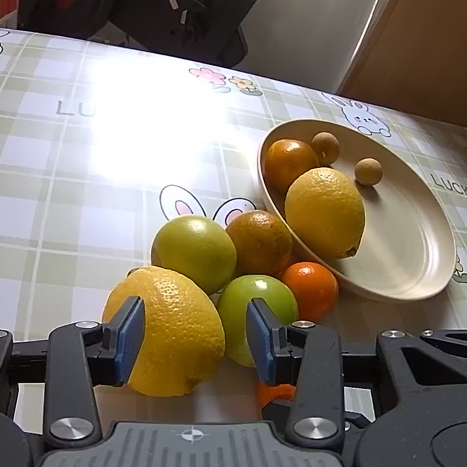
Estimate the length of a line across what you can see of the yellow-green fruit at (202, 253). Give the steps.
Real size ≈ 4.4 cm
Opposite edges: (159, 230), (233, 269)
Size in pixels = √((233 - 159)² + (269 - 230)²) = 84 px
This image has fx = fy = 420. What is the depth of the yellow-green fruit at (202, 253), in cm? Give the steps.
Distance from the camera = focal length · real size / size in pixels = 420 · 4.4 / 84 = 22.0 cm
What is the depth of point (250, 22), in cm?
124.4
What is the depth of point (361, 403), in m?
0.213
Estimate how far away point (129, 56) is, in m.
0.406
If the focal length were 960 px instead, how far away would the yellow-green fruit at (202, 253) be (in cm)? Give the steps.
Distance from the camera = focal length · real size / size in pixels = 960 · 4.4 / 84 = 50.3 cm
